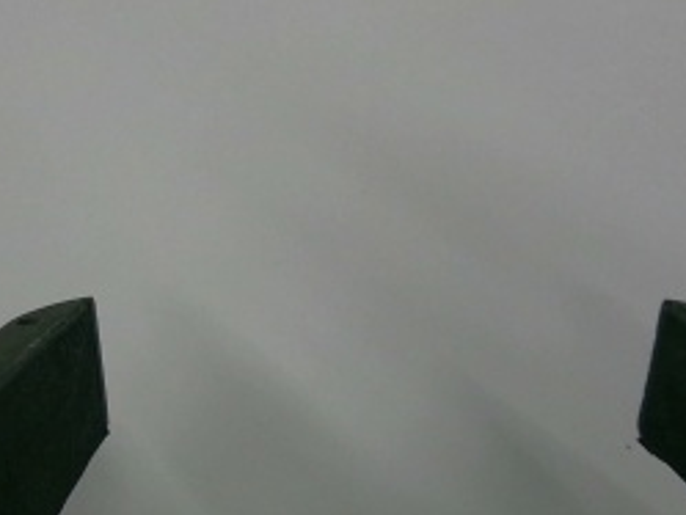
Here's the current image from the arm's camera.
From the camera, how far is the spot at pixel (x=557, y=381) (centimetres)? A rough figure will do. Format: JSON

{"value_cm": 14}

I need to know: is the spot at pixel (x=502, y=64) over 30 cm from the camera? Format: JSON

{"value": false}

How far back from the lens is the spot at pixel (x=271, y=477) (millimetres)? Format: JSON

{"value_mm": 122}

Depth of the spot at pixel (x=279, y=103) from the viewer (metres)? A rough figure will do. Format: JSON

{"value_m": 0.18}

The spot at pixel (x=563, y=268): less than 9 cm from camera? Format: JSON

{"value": false}

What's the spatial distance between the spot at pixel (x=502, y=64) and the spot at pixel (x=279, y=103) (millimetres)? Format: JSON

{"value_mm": 74}

